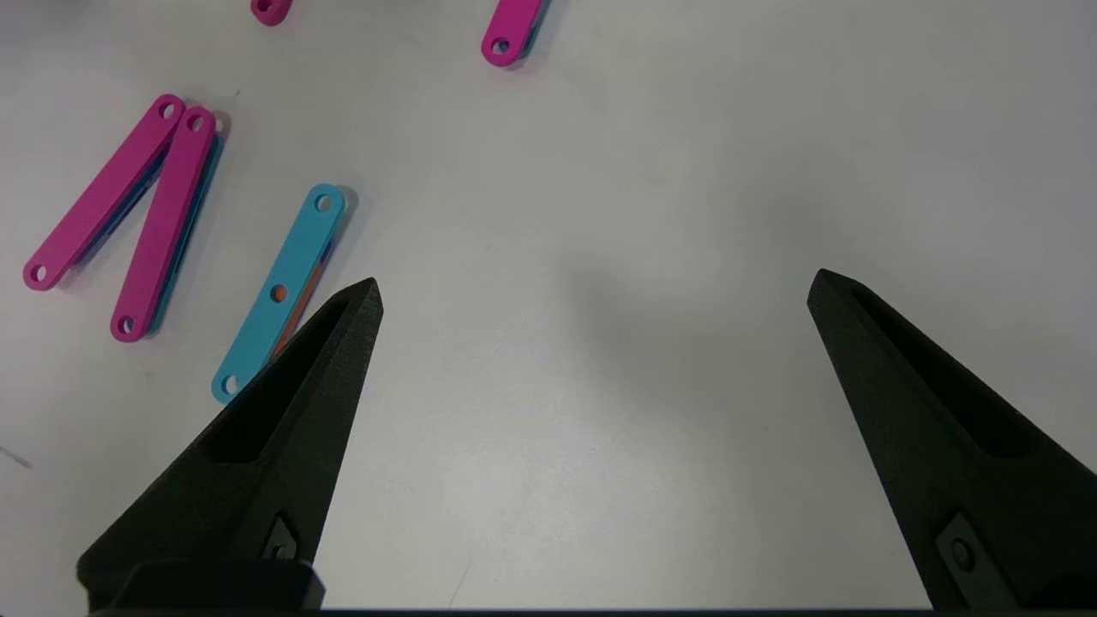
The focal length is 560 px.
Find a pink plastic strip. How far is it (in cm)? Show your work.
Location: (74, 234)
Edge pixels: (31, 288), (180, 100)
Apparent size = sqrt((180 - 31)^2 + (288 - 100)^2) = 240 px
Physical size: about 12.9 cm
Distance = focal length * physical size / apparent size = 560 * 12.9 / 240 = 30.1 cm
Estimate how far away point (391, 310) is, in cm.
27.5
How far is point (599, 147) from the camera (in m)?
0.270
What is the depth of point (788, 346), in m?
0.245
